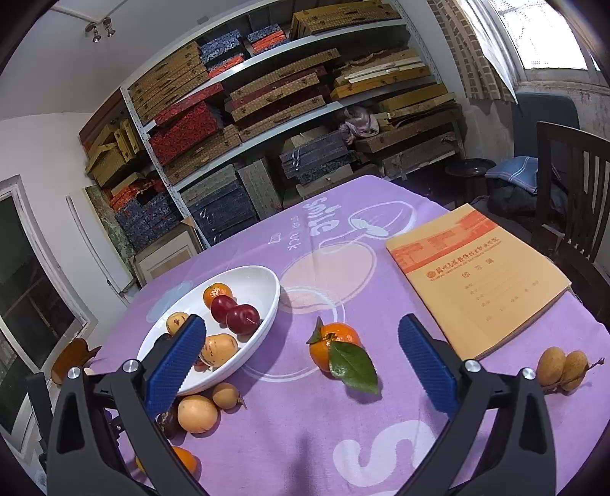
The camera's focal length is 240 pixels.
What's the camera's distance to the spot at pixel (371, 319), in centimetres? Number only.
23.3

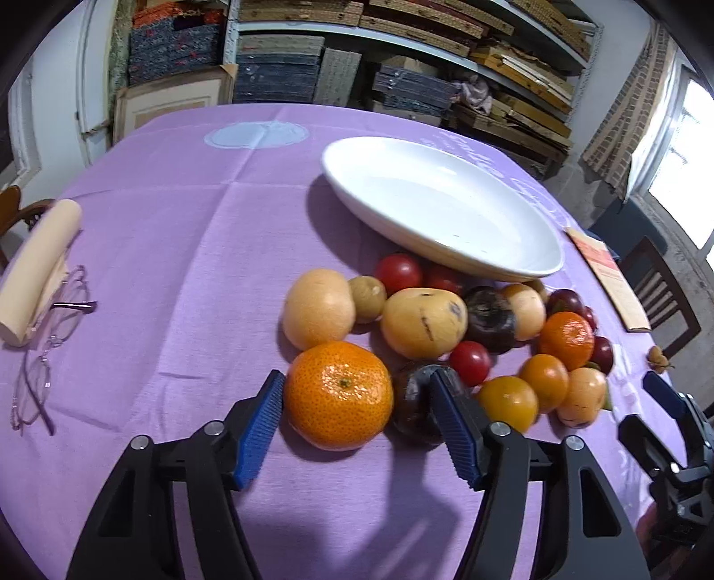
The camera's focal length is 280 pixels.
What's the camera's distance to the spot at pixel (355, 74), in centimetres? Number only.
100.2

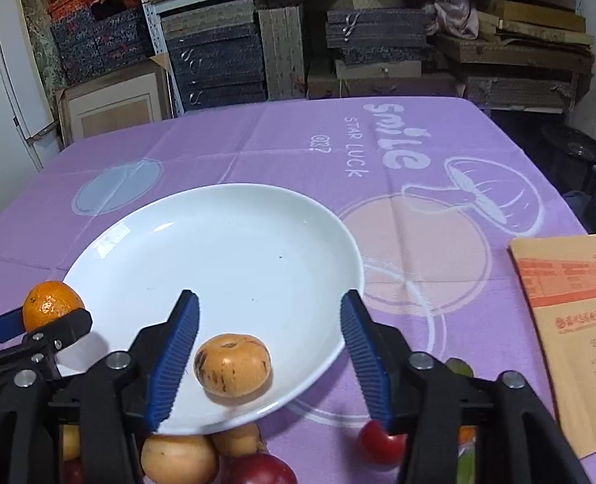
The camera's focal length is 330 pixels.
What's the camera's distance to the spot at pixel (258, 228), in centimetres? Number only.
31.9

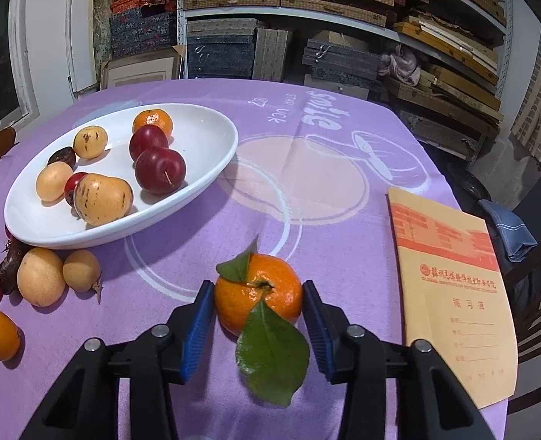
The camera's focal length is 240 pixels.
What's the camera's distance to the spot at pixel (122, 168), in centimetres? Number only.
20.7

